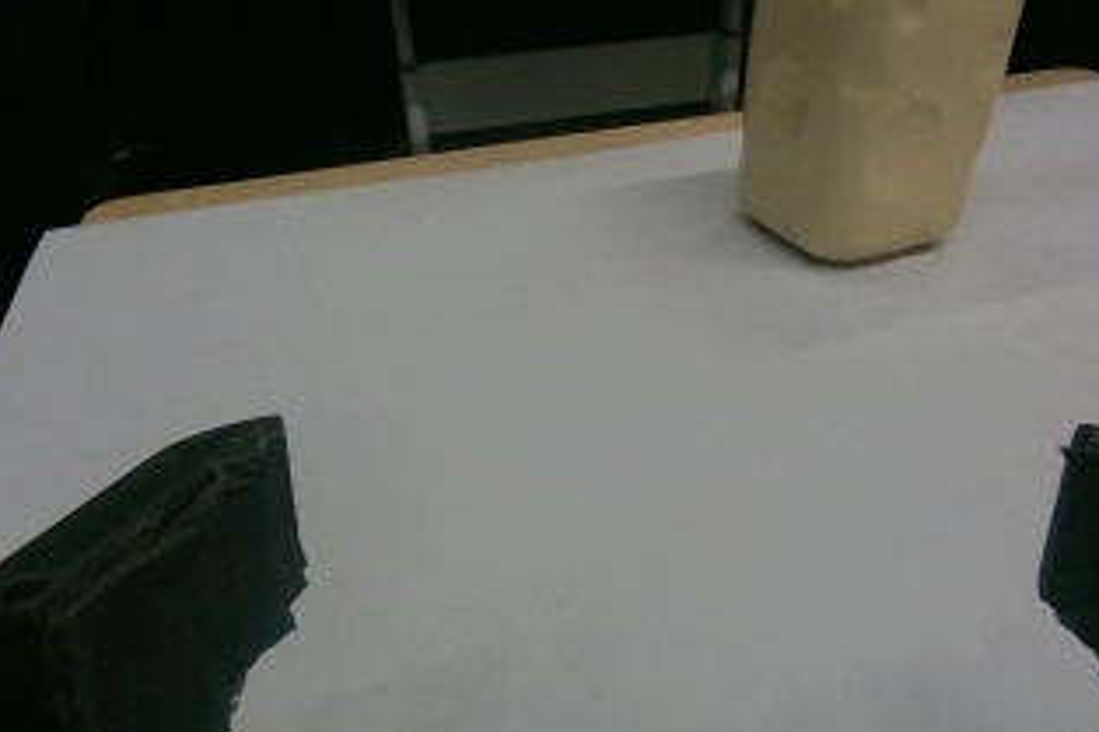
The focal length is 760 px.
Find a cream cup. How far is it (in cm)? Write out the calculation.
Location: (873, 120)
Opposite edges: (743, 131), (985, 131)
Apparent size = 985 - 743 = 242 px
Physical size ≈ 9.8 cm
Distance = focal length · physical size / apparent size = 760 · 9.8 / 242 = 30.8 cm
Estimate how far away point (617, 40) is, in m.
1.715
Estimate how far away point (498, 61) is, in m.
1.644
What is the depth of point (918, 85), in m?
0.283
